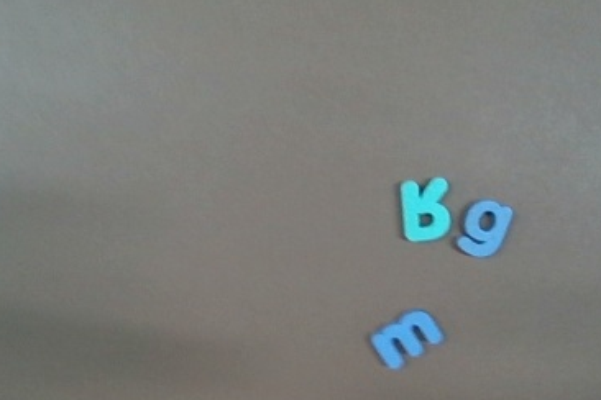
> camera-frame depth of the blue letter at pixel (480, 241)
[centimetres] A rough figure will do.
37 cm
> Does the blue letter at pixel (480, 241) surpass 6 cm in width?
no
